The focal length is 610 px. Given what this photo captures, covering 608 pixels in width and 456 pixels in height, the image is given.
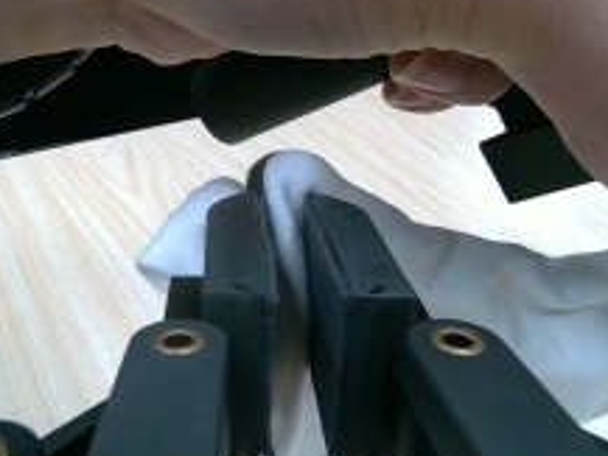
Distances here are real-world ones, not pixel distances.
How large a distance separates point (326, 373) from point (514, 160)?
57 millimetres

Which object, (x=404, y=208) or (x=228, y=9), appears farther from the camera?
(x=404, y=208)

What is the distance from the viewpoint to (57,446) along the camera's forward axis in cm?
7.7

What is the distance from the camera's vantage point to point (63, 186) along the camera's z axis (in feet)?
1.33

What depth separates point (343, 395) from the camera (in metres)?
0.10

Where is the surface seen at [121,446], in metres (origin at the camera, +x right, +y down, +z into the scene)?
(-0.020, 0.024, 0.066)

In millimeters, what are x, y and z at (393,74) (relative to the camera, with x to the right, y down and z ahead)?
(16, -28, 113)

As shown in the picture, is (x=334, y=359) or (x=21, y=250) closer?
(x=334, y=359)

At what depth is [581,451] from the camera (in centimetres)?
7.2

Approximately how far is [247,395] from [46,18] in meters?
0.07

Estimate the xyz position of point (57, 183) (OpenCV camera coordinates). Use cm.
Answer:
(-17.2, -3.1, 40.7)

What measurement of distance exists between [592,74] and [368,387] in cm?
5.5

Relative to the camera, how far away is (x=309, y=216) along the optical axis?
12.3 cm

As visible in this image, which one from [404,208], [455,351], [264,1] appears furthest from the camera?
[404,208]

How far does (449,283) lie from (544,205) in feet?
1.15

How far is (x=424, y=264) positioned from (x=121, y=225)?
0.27 meters

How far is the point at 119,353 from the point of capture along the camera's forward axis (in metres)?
0.30

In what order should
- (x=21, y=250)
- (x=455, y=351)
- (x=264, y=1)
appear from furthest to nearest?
(x=21, y=250), (x=455, y=351), (x=264, y=1)

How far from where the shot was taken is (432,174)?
48.3 cm

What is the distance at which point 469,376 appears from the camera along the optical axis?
83mm

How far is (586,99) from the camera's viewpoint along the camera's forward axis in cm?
7.6

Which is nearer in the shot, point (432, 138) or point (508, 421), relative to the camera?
point (508, 421)

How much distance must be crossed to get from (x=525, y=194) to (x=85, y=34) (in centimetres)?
9.2
